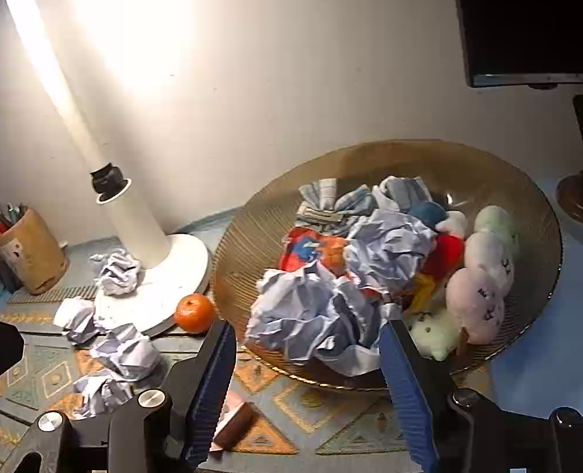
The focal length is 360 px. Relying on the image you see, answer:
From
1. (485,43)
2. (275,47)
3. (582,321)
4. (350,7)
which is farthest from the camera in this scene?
(275,47)

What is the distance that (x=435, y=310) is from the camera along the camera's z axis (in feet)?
0.756

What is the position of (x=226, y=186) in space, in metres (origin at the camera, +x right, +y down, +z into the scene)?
(-0.078, -0.059, 0.419)

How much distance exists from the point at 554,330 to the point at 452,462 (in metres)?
0.234

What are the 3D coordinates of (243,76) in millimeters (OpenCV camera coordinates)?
(-49, -161, 333)

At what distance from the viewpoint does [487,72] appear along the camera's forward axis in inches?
7.85

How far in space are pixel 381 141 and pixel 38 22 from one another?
0.374 m

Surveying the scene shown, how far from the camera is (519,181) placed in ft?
0.831

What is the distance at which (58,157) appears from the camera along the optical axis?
1.371 feet

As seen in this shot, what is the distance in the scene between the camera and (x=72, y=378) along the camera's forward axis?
319 millimetres

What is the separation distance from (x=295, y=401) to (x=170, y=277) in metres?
0.207

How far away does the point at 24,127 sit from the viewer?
1.284ft

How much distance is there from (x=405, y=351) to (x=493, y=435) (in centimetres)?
3.8

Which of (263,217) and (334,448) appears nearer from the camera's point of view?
(334,448)

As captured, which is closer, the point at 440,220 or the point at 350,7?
the point at 440,220

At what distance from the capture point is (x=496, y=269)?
20.3 centimetres

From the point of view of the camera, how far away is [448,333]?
21.8cm

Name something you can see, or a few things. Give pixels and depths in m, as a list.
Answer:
- brown woven bowl [548,227]: 0.207 m
